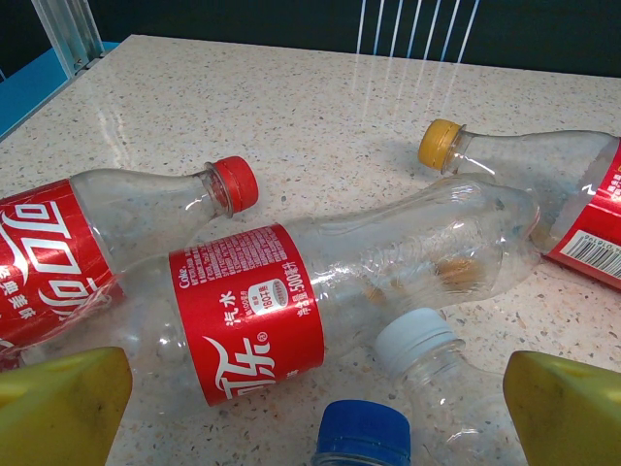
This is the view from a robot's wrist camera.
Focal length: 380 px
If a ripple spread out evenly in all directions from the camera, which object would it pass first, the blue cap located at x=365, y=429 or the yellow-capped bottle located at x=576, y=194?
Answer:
the blue cap
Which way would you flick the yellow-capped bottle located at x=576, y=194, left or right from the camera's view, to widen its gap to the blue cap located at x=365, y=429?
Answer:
right
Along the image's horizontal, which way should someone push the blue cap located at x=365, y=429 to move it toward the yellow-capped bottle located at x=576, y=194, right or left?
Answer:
right
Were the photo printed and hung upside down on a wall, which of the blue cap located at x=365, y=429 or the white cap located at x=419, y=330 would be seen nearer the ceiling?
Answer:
the blue cap
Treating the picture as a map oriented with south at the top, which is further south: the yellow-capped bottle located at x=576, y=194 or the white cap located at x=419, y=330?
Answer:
the yellow-capped bottle
